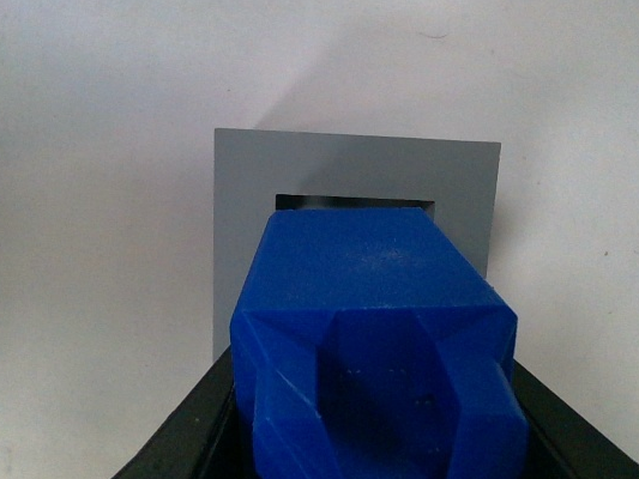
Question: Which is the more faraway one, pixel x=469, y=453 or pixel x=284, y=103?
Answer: Pixel x=284, y=103.

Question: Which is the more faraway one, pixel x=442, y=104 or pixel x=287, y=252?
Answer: Pixel x=442, y=104.

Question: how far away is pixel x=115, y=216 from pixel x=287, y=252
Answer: 16.3 cm.

